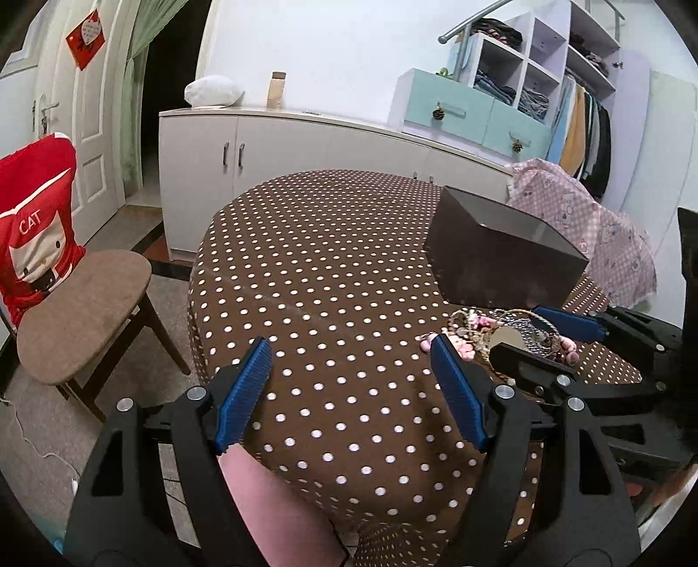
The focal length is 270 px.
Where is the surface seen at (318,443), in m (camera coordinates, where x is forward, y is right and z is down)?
(0.096, -0.014, 0.073)

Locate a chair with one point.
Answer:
[78,300]

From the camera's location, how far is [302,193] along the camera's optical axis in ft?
1.082

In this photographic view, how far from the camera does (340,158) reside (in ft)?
3.113

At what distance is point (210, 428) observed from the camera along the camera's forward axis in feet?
0.198

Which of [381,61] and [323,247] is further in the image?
[381,61]

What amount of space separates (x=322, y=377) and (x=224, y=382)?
0.056 metres

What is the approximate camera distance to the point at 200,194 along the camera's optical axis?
1.005m

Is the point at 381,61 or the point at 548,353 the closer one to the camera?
the point at 548,353

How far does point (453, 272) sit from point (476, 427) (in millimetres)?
142

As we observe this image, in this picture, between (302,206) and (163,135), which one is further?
(163,135)

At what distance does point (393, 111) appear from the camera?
44.80 inches

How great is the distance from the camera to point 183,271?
116.8 cm

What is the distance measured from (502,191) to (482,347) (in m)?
1.101

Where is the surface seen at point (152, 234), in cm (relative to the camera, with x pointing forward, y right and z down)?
(134.6, -123.8, -22.2)

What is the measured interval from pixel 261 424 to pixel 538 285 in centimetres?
22.5

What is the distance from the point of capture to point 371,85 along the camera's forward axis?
1141 millimetres

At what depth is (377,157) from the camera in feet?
3.112
